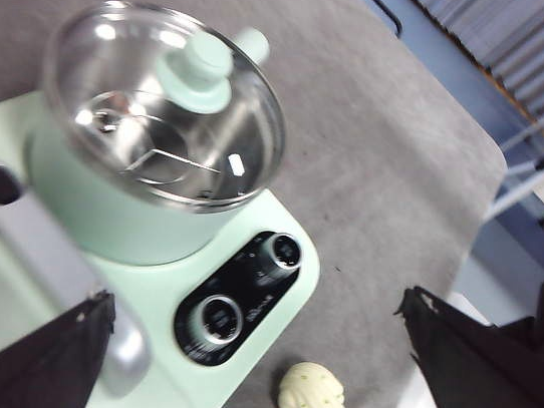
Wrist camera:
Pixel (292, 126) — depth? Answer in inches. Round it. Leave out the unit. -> 22
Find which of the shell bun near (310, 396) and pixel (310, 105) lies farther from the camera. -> pixel (310, 105)
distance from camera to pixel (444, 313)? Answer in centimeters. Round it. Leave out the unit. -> 10
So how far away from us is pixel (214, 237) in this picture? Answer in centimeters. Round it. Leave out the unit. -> 36
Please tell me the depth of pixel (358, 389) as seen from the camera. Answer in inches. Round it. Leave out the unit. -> 17
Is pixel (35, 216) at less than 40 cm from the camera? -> Yes.
